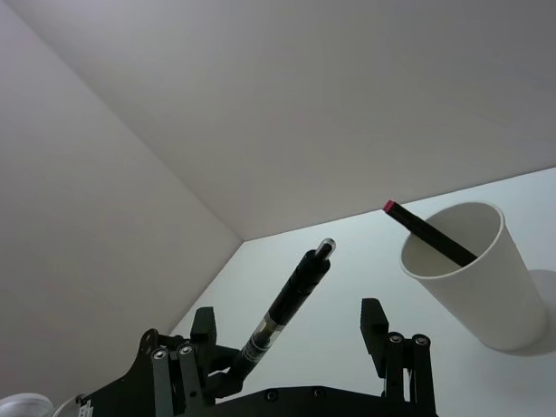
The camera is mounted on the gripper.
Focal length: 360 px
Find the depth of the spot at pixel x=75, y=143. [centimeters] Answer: The camera is 82.2 centimetres from the spot at pixel x=75, y=143.
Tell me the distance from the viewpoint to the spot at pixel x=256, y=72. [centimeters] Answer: Depth: 57.2 centimetres.
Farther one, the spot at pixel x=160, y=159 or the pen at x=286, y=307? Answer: The spot at pixel x=160, y=159, it's more distant.
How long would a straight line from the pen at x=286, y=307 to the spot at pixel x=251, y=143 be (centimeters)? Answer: Looks like 56.9 centimetres.
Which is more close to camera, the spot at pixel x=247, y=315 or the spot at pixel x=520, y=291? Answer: The spot at pixel x=520, y=291 is nearer.
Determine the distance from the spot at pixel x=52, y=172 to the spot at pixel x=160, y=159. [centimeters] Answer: The distance is about 24.5 centimetres.
